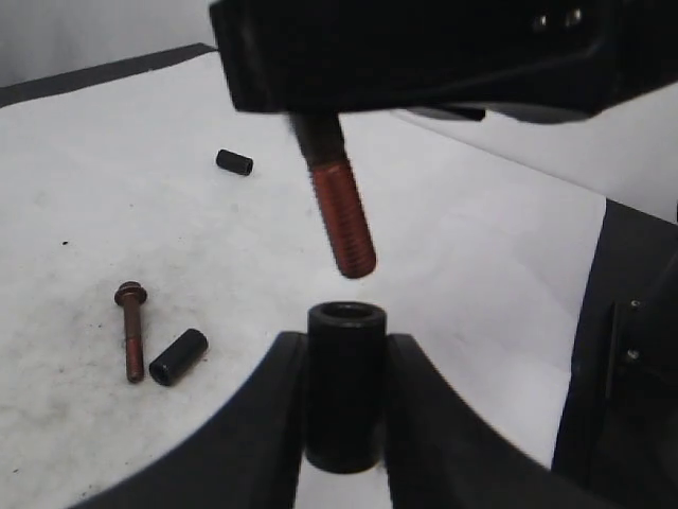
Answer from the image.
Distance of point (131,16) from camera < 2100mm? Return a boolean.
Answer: true
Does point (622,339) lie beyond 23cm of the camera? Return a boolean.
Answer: true
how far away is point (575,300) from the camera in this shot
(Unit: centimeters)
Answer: Roughly 45.4cm.
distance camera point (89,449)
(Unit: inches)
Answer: It's 10.5in away.
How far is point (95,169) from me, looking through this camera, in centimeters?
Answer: It's about 48.2cm away.
